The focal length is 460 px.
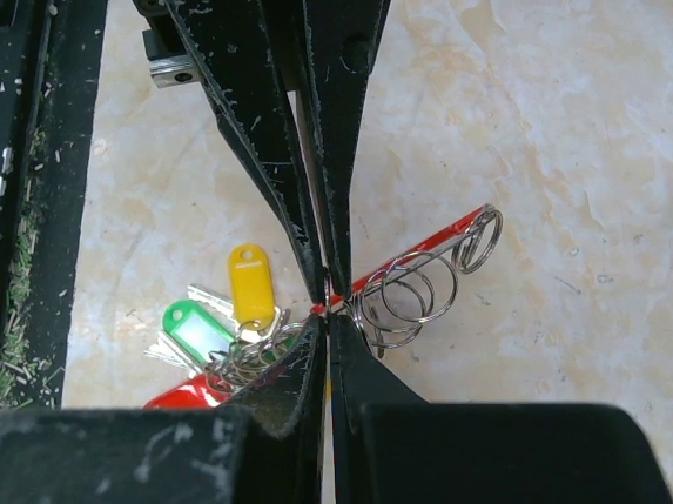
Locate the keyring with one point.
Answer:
(415, 291)

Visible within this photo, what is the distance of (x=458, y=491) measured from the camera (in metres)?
0.033

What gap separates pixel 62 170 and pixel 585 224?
0.324 m

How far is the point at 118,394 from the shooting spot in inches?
9.36

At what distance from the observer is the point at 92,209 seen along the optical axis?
0.847 ft

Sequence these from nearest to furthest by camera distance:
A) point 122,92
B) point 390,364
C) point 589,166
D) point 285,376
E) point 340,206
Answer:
point 285,376, point 340,206, point 390,364, point 122,92, point 589,166

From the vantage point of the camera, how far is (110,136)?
269 mm

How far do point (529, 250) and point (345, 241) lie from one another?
18.0cm

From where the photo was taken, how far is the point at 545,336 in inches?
10.54

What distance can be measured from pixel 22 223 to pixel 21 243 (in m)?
0.012

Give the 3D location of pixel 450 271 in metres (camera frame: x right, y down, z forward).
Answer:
(0.067, 0.012, 0.270)

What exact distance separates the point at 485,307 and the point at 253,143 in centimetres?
19.5

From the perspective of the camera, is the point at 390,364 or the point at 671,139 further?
the point at 671,139

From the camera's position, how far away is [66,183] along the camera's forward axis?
0.909 ft

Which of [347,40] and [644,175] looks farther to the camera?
[644,175]

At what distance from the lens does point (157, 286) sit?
0.828ft

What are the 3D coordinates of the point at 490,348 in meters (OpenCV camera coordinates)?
(0.089, 0.056, 0.263)

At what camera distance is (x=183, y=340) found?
0.247 meters
